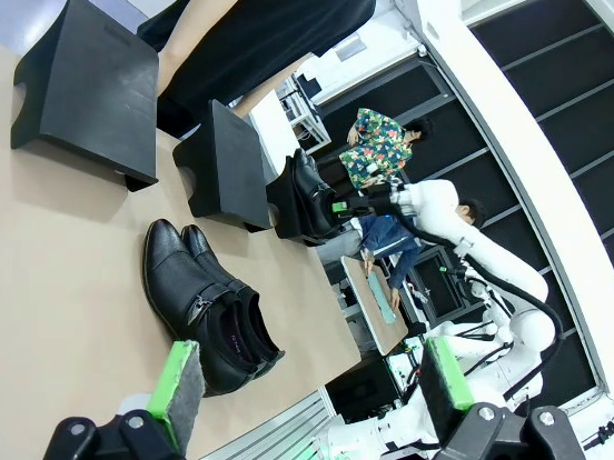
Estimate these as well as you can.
Distance, point (269, 192) to point (532, 43), in metres?
=> 5.21
Distance, point (384, 396) to point (66, 261), in metres?
=> 1.98
Distance, point (12, 328) to point (535, 79), in metres?
=> 5.66
What depth does the camera see point (535, 79) at, in metres?
=> 4.44
please estimate depth for point (269, 192)
(Unit: metres)
=> 1.17
Range to point (12, 328), in metres?
=> 0.31
